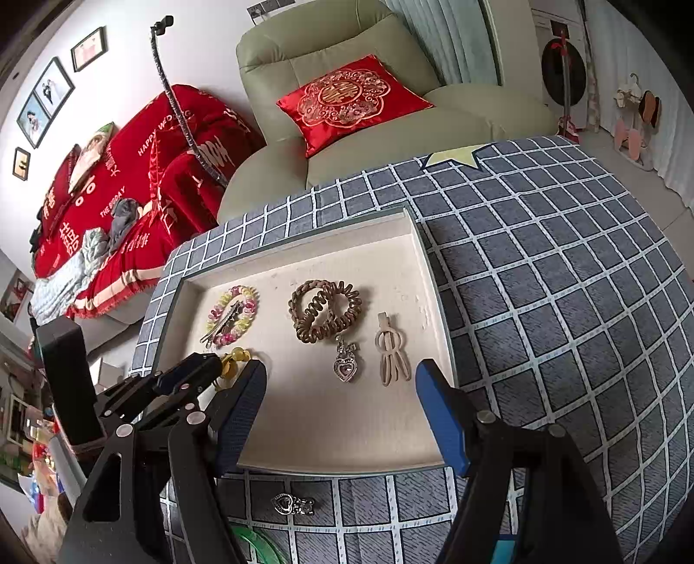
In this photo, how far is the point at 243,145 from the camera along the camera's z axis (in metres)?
1.110

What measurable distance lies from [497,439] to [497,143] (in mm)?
399

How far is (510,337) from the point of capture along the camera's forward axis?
0.546ft

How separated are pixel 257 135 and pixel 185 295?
1.331 metres

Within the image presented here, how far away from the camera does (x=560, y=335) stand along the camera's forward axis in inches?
5.88

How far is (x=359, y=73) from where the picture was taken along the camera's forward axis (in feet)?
2.173

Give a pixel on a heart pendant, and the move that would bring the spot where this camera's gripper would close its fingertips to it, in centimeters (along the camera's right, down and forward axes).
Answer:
[346,367], offset (0.4, 1.7, 6.8)

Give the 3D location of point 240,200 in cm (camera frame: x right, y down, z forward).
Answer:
(-24.4, -23.5, 59.3)

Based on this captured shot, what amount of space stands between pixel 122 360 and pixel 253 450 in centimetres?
171.0

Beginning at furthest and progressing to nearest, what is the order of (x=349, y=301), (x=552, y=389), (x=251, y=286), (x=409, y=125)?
(x=409, y=125)
(x=251, y=286)
(x=349, y=301)
(x=552, y=389)

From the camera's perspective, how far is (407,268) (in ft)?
0.764

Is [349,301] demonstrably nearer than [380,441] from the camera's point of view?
No

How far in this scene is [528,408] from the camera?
13.5cm

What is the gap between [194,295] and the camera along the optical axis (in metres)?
0.318

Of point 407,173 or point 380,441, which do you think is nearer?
point 380,441

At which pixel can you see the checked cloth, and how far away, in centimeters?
(564, 304), 15.9 centimeters

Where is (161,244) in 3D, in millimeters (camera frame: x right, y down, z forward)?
(-676, -194, 835)

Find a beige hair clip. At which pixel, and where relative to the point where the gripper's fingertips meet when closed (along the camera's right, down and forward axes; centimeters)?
(393, 352), offset (3.8, 0.5, 6.3)

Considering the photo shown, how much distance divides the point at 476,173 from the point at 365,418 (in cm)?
29.8

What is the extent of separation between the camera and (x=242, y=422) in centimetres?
8.6
